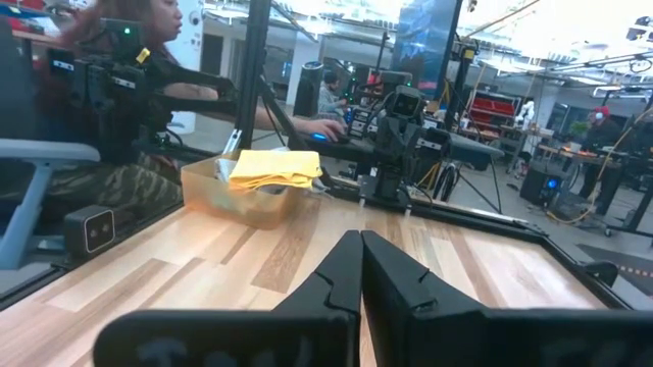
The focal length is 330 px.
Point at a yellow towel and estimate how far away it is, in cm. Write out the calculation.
Location: (266, 167)
Opposite edges: (234, 169), (320, 169)
Span in the image = 320 − 234 = 86 px
Physical span ≈ 14.5 cm
Distance from the camera = focal length × physical span / span in the image = 330 × 14.5 / 86 = 55.6 cm
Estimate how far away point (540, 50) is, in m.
4.15
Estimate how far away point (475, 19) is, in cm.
406.5
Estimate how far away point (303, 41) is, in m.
3.66
